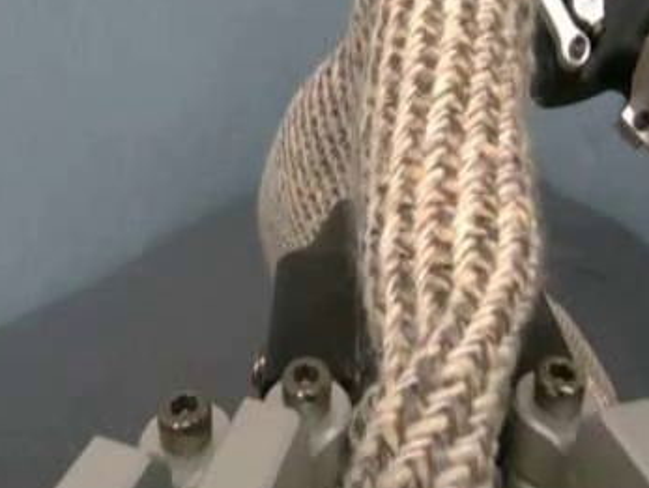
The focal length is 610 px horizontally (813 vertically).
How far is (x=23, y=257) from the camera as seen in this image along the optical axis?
2.058ft

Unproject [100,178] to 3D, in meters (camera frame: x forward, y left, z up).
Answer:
(0.643, 0.238, 0.052)

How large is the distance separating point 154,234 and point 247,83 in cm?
17.2

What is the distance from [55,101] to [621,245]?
62.6 cm

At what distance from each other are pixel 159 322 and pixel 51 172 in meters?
0.156

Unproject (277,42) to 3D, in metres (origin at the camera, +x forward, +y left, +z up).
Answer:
(0.715, 0.055, 0.178)

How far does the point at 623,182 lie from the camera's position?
0.686 metres

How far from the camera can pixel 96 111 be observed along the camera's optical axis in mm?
613

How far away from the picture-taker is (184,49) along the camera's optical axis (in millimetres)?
645

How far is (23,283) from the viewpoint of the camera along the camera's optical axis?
2.098 feet

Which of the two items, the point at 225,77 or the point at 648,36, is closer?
the point at 648,36

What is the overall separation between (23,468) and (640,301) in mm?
620

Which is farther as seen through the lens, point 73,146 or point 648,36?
point 73,146

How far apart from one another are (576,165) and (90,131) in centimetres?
56.3

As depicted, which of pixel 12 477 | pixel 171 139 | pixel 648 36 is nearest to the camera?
pixel 648 36

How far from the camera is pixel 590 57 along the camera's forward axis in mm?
219

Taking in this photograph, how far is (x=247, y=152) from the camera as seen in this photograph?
2.468 ft

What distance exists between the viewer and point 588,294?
0.664 metres

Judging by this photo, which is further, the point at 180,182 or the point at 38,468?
the point at 180,182

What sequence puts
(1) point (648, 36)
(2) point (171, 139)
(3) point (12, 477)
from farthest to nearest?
(2) point (171, 139) > (3) point (12, 477) > (1) point (648, 36)

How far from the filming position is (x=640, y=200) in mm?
671

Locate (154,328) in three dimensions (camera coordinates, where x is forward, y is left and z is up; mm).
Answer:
(618, 174, -64)

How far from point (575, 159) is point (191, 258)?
0.473m
